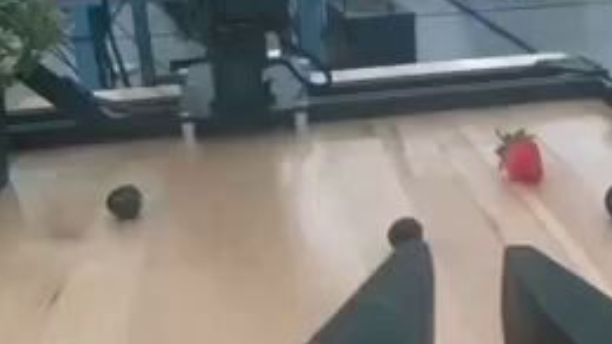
Along the camera's viewing axis, the spot at (523, 147) is 0.571 meters out.
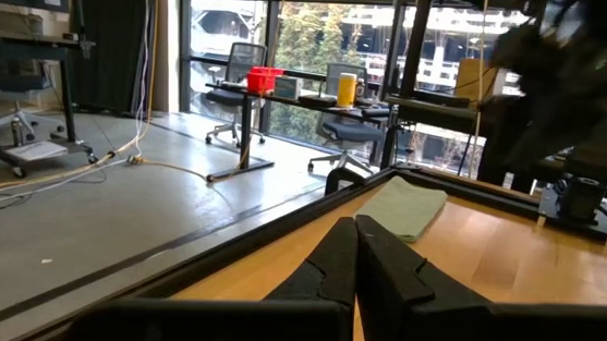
Along the camera's viewing axis, the spot at (415, 45) is 1.070 meters out.
